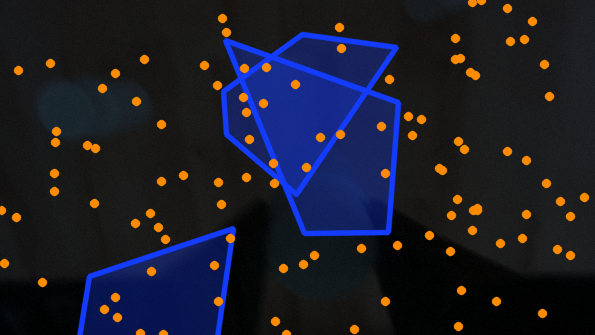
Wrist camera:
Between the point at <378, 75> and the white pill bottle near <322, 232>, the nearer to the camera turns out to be the white pill bottle near <322, 232>.
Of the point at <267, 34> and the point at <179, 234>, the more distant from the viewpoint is the point at <179, 234>.
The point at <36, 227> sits 28.4 centimeters from the camera.
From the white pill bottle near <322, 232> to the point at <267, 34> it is 19.1 centimeters.
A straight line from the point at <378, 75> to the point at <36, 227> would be 34.2 centimeters long.
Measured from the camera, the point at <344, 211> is 9.1 centimeters away.
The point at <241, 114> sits 25.2 centimeters from the camera.
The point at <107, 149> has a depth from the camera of 26.2 centimeters.
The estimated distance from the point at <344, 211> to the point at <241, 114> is 18.1 centimeters.
